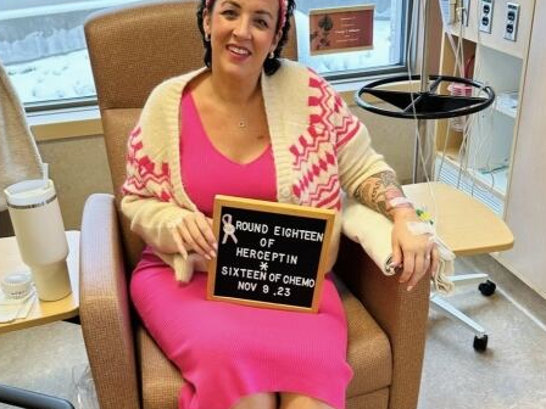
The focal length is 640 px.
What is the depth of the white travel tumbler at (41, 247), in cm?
123.1
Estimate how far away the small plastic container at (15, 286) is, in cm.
127.6
